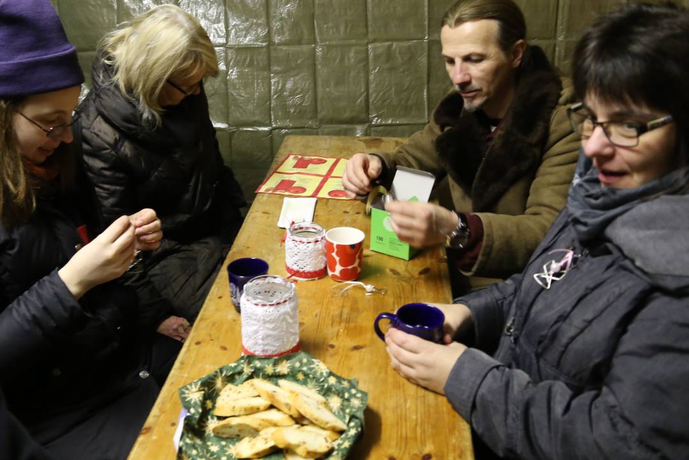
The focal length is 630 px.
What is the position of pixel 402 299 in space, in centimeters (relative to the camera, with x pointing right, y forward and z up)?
(13, 153, -16)

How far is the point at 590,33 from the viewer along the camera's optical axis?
116cm

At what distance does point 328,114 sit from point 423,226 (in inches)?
75.3

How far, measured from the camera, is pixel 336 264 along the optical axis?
1.57 m

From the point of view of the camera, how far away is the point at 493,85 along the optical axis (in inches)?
82.3

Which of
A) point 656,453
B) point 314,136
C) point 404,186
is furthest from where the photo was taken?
point 314,136

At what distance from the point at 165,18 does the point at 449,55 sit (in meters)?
0.98

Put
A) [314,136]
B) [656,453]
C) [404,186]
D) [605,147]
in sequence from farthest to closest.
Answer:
[314,136], [404,186], [605,147], [656,453]

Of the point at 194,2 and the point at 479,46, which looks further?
the point at 194,2

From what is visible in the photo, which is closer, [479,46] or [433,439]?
[433,439]

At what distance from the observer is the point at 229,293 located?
154 cm

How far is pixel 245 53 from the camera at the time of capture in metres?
3.34

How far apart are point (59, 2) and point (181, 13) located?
1.53 metres

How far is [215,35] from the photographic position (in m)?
3.31

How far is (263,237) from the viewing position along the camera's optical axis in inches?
72.3

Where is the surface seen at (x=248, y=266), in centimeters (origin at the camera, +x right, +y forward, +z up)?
(-23, 151, -9)

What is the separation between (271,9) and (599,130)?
2.46m

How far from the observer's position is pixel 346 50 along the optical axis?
3299mm

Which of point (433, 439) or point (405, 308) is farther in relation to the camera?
point (405, 308)

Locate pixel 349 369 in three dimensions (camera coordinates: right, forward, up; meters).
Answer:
(0.01, 1.27, -0.27)

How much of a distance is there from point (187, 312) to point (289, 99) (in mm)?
1605

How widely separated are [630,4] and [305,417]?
91 centimetres

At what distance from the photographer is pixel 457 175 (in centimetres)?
218
